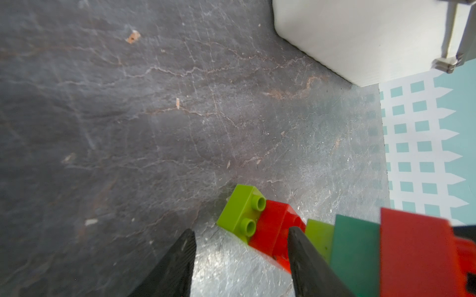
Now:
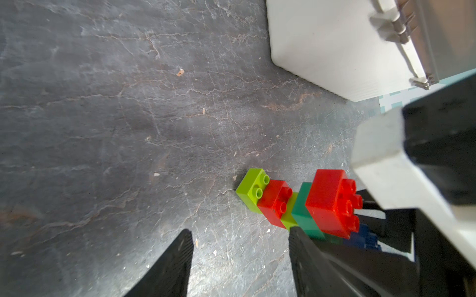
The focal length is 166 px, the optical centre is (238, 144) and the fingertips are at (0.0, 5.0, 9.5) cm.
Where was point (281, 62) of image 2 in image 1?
[287, 32]
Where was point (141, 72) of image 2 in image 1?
[47, 30]
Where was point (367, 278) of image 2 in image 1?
out of view
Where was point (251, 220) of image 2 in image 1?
[252, 253]
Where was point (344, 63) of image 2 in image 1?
[369, 36]
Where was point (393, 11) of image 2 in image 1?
out of view
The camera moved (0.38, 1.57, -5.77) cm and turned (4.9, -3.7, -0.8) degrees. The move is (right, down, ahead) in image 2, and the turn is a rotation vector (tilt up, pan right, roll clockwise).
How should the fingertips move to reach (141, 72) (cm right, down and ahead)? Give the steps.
In image 1: (47, 30)
Lens distortion: small
With the camera's turn undone = (47, 30) rotated by (-4.9, 3.7, 0.8) degrees = (80, 54)
Parallax in x = 80 − 141 = -61 px
Pixels from centre = 80 − 238 = -158 px
Depth = (focal length × move right − pixels from centre × move ahead) ÷ parallax = (166 × 0.38 − (-158) × (-5.77)) ÷ (-61) = (63.08 − 911.66) ÷ (-61) = -848.58 ÷ (-61) = 13.9 cm
Right of the camera ≈ -8.1 cm
Down from the camera ≈ -5.7 cm
From the fingertips = (right, down, depth) − fingertips = (-8.1, -5.7, 13.9) − (0.0, 5.0, 9.5) = (-8.1, -10.7, 4.4) cm
Between the fingers? no
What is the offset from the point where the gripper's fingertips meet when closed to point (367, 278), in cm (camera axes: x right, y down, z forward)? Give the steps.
In image 1: out of view, so can't triangulate
Estimated depth ≈ 10.3 cm
Right of the camera ≈ 8.0 cm
Down from the camera ≈ 7.8 cm
From the fingertips = (right, down, depth) − fingertips = (8.0, 7.8, 10.3) − (0.0, 5.0, 9.5) = (8.0, 2.8, 0.8) cm
Between the fingers? no
